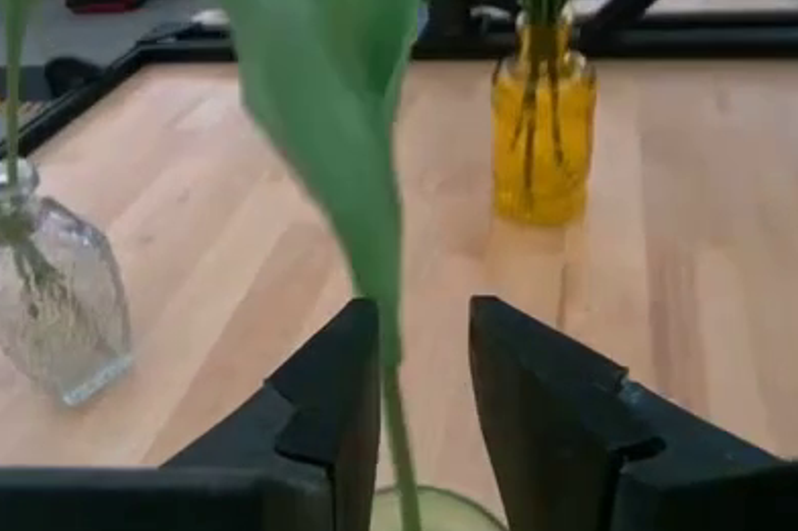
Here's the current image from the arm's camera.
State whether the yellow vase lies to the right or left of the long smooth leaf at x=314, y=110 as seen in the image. Right
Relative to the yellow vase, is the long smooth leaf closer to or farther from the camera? Closer
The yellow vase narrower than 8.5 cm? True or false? True
